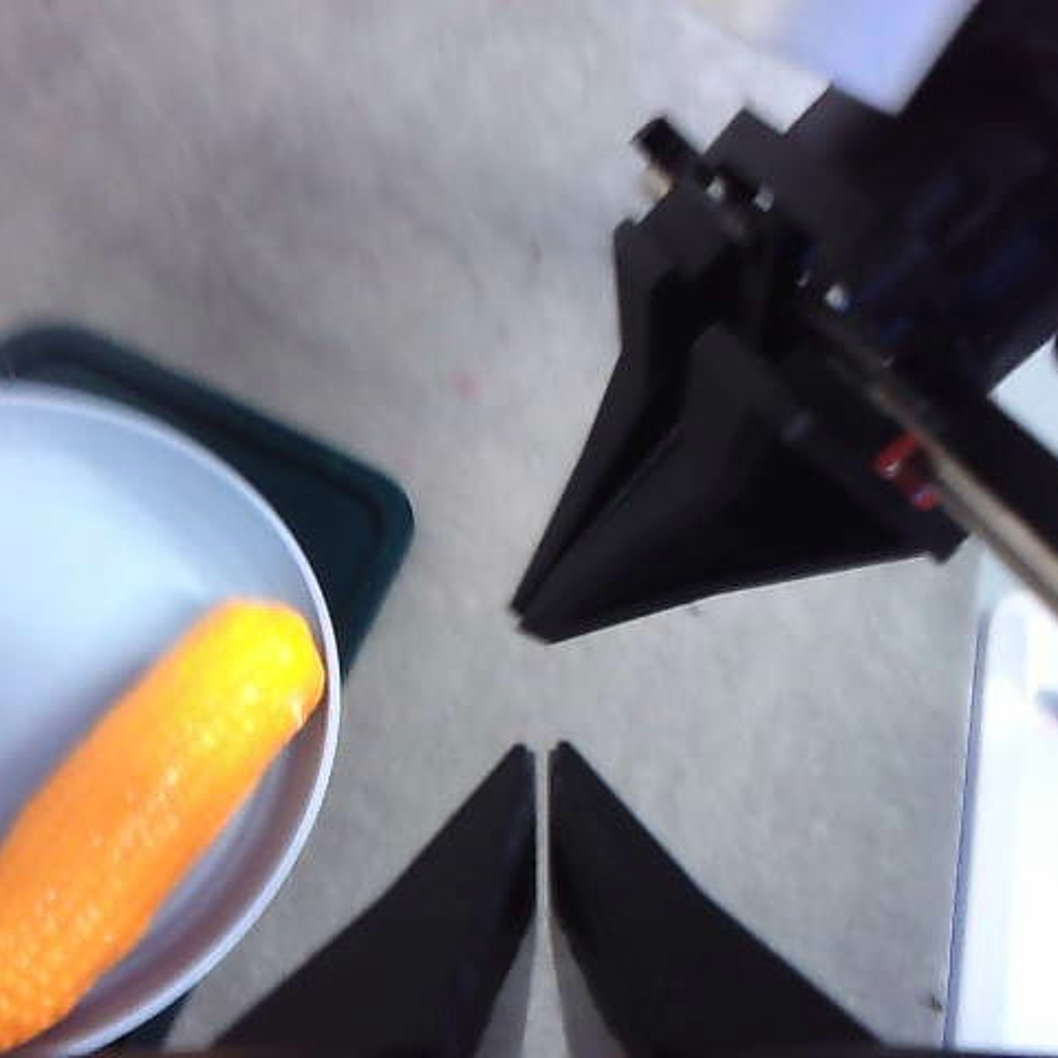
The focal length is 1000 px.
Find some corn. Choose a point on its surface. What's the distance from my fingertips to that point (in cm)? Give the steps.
Where the fingertips would meet: pixel (551, 770), depth ≈ 12.3 cm
Corn: pixel (131, 827), depth ≈ 26.8 cm
Forward = object depth - fingertip depth = 26.8 - 12.3 = 14.5 cm
Right of the fingertips ≈ -11.1 cm
Down from the fingertips ≈ 5.0 cm
Total distance = √(forward² + right² + down²) = √(14.5² + (-11.1)² + 5.0²) = 18.9 cm
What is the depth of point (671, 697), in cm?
38.4
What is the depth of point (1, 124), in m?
0.42
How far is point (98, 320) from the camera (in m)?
0.39
